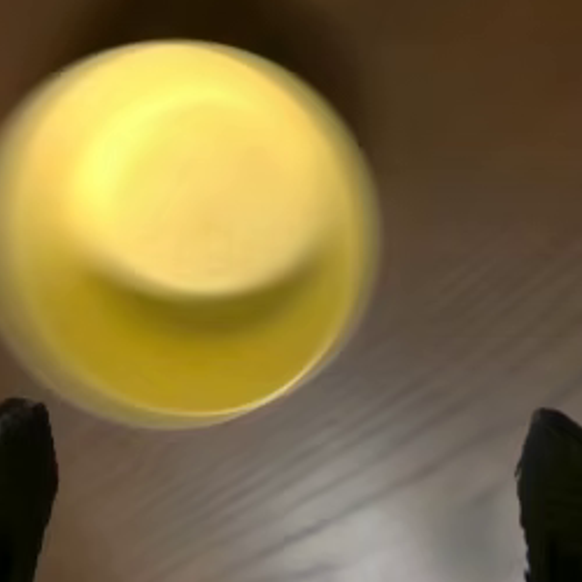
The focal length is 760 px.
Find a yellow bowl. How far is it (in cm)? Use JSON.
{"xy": [178, 203], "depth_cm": 28.1}
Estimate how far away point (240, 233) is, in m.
0.279
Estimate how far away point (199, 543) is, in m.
0.295
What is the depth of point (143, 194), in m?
0.282
